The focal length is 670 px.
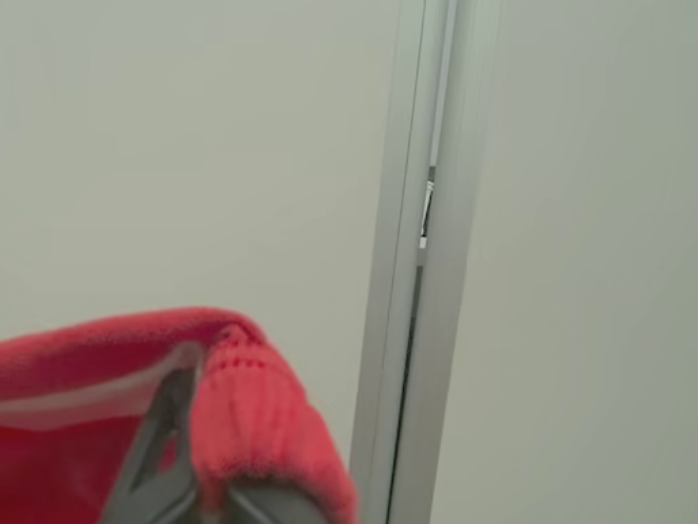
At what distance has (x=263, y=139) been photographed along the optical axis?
60.2 cm

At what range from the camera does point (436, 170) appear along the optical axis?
0.573 m

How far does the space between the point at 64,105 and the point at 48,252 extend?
0.487 feet

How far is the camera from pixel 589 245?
550 millimetres

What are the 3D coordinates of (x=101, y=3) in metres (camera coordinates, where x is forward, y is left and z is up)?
(0.639, 0.240, 0.254)

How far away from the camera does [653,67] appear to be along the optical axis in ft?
1.767

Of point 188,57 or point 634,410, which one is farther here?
point 188,57

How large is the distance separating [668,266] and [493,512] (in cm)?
22.6

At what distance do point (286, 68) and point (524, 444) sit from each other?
370mm

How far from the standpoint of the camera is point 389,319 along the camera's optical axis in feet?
1.886

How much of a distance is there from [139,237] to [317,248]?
175 millimetres

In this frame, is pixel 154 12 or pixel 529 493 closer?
pixel 529 493

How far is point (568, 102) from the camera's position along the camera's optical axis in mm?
552

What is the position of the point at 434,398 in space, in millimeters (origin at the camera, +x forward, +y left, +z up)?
(571, -68, -113)

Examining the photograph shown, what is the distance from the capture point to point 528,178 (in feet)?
1.835

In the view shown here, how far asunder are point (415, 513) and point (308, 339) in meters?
0.171

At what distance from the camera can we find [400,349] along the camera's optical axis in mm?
573

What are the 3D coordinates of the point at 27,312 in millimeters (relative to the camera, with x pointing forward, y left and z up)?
(642, 330, -49)

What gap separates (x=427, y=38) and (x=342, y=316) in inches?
9.15

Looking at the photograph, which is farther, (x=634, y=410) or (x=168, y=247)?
(x=168, y=247)

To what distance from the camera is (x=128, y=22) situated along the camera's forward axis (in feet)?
2.074
